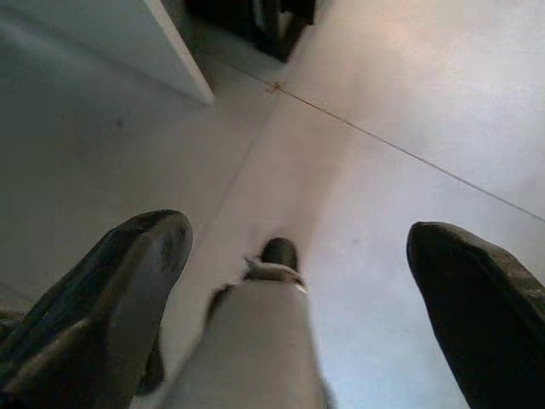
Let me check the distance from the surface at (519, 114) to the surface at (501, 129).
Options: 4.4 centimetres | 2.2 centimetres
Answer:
4.4 centimetres
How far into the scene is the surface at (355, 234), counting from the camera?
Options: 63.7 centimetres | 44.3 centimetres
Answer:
63.7 centimetres
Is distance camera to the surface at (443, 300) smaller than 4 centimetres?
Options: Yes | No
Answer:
No
